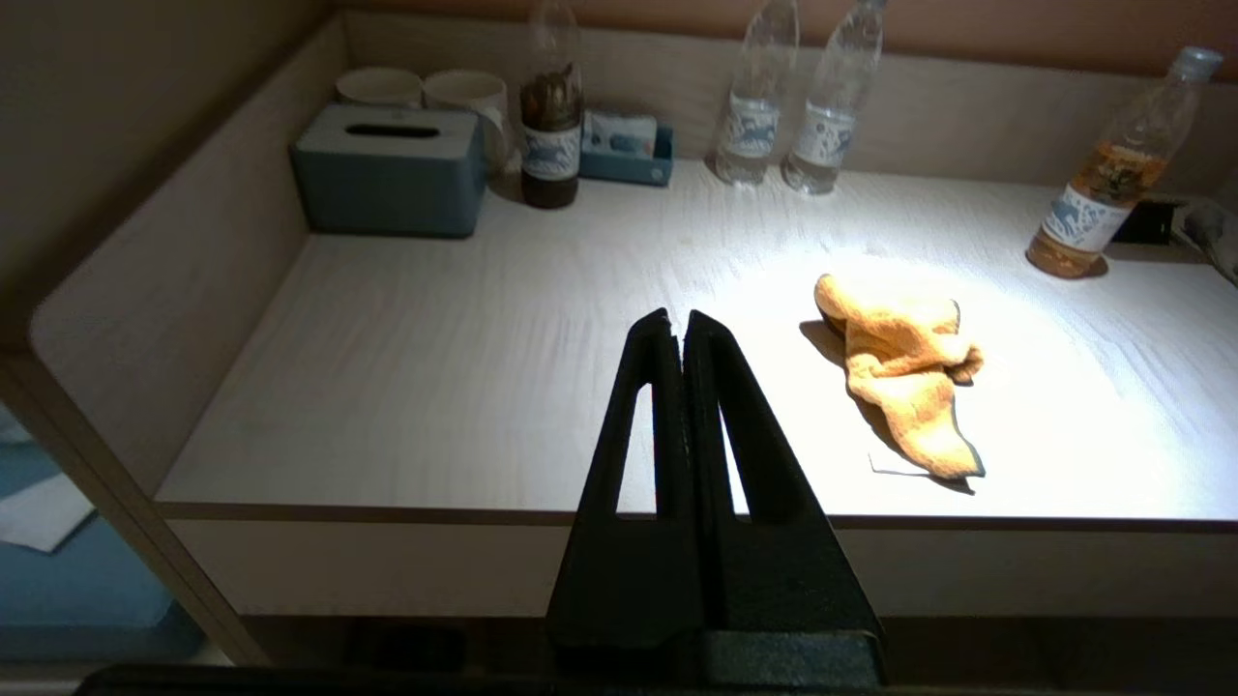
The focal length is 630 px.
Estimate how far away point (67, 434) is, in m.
0.352
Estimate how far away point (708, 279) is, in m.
0.632
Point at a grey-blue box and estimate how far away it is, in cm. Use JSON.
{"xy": [389, 162], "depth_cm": 57.6}
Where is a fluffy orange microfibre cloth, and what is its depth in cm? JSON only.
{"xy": [909, 351], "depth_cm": 51.0}
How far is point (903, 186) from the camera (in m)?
0.819
